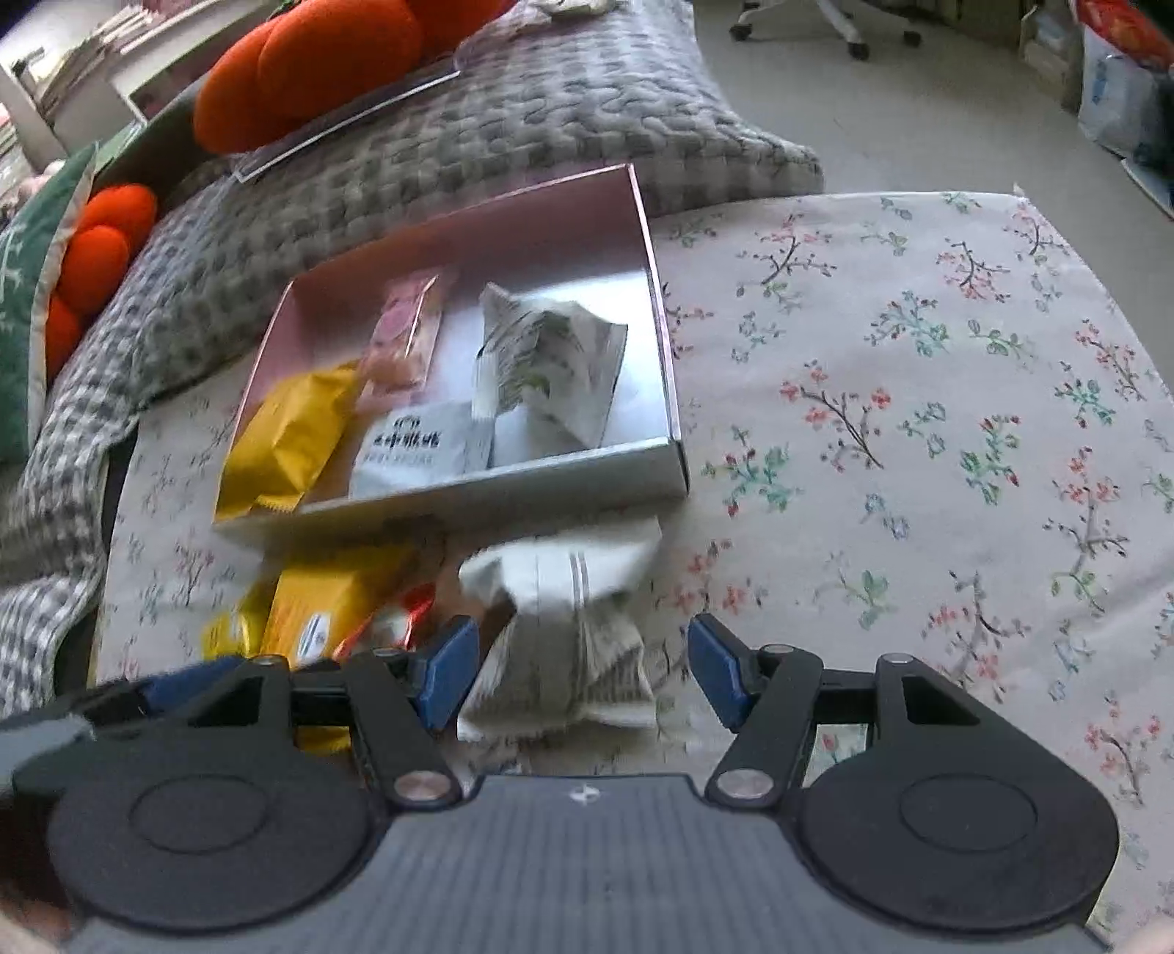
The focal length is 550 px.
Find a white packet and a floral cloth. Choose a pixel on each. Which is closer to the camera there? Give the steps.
White packet: at (564, 664), depth ≈ 18.2 cm
Floral cloth: at (927, 419), depth ≈ 21.8 cm
Comparison: 18.2 < 21.8
Closer to the camera: white packet
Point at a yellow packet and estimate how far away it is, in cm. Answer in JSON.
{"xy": [275, 461], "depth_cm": 23.7}
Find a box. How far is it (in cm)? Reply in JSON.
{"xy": [572, 236], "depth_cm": 31.2}
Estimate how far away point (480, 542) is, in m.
0.25
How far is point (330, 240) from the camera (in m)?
0.33
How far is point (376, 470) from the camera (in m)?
0.26
